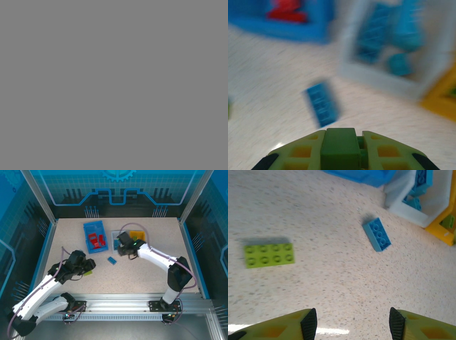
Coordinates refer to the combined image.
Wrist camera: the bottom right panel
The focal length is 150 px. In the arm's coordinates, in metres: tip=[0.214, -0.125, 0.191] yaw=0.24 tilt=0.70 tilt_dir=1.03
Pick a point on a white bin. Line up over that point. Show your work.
White bin: at (405, 206)
Going straight down, the gripper lands at: (298, 282)
Error right in the image ≈ 0.201 m
Error up in the image ≈ 0.151 m
Image right, in the arm's axes = (cos(yaw), sin(yaw)) = (cos(0.24), sin(0.24)) = (0.971, 0.238)
Image up, in the arm's axes = (-sin(yaw), cos(yaw)) = (-0.238, 0.971)
Move = error right * image right + error up * image up = 0.201 * (0.971, 0.238) + 0.151 * (-0.238, 0.971) = (0.159, 0.194) m
New position = tip + move = (0.214, -0.125) + (0.159, 0.194) = (0.373, 0.069) m
Length of the move = sqrt(0.159^2 + 0.194^2) = 0.251 m
Lined up before moving (within 0.02 m)? 0.251 >= 0.02, so no
